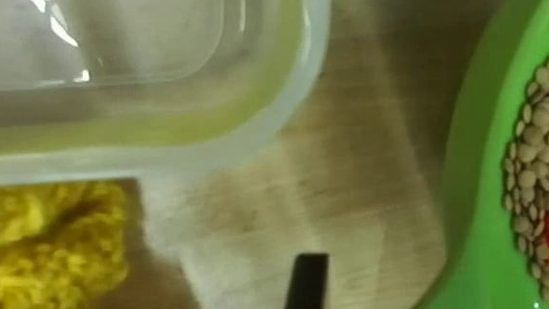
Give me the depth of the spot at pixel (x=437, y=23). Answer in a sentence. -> The range from the camera to the spot at pixel (x=437, y=23) is 21.0 cm.
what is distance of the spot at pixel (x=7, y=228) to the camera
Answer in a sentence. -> The range from the camera to the spot at pixel (x=7, y=228) is 16.4 cm.
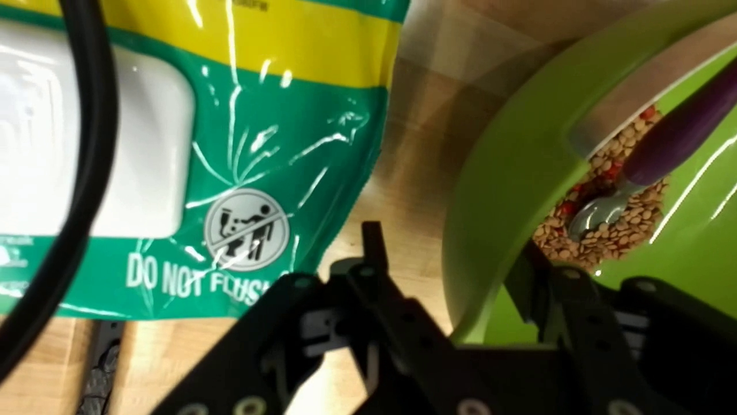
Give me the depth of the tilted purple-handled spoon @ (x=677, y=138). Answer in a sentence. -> The range from the camera to the tilted purple-handled spoon @ (x=677, y=138) is 13.7 cm.
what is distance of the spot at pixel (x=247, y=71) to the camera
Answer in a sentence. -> The range from the camera to the spot at pixel (x=247, y=71) is 12.2 cm.
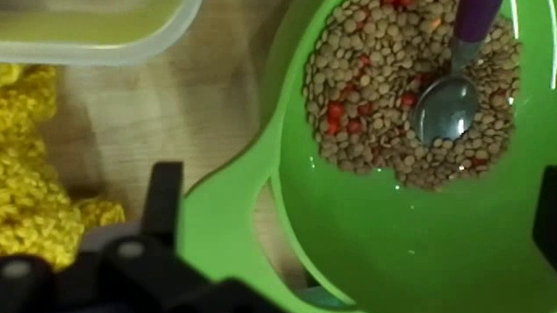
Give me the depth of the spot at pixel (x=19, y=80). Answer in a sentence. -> The range from the camera to the spot at pixel (x=19, y=80) is 24.6 cm.
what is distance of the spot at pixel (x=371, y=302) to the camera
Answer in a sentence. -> The range from the camera to the spot at pixel (x=371, y=302) is 26.7 cm.
